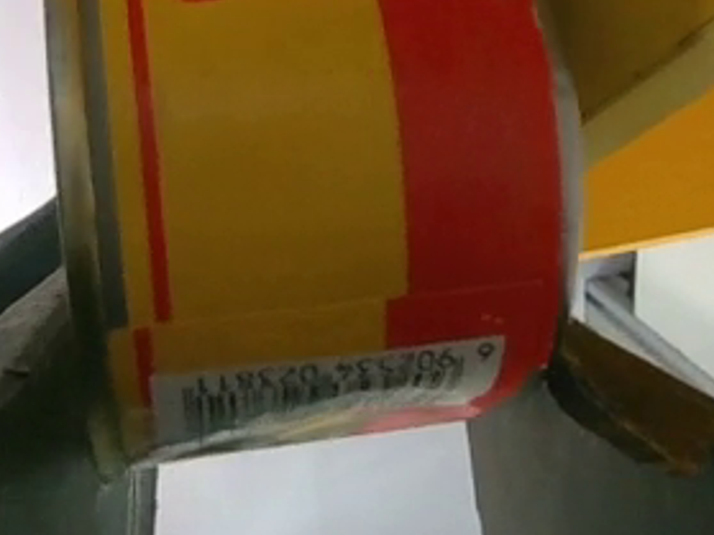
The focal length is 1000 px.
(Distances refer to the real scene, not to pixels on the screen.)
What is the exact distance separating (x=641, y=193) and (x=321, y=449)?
2.068ft

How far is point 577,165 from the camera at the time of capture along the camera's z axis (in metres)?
0.10

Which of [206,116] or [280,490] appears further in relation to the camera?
[280,490]

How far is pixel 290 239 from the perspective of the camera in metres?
0.09

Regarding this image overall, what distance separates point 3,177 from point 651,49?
0.64 meters

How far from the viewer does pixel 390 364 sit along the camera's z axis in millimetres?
98

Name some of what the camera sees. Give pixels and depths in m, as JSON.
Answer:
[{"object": "tin", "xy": [316, 152], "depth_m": 0.090}]

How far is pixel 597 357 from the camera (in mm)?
103

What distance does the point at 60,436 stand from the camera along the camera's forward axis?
110 mm

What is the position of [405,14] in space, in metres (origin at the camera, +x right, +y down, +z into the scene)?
(0.005, -0.024, 0.094)

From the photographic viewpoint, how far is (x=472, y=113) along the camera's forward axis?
0.09 metres

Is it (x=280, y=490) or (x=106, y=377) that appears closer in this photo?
(x=106, y=377)

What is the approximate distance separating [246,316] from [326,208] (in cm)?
1.2

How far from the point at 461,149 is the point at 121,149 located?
31mm

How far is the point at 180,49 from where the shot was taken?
88 millimetres

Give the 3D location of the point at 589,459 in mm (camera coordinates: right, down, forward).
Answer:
(20, 16, 88)

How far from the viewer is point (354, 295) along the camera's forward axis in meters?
0.09

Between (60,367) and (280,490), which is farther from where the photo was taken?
(280,490)
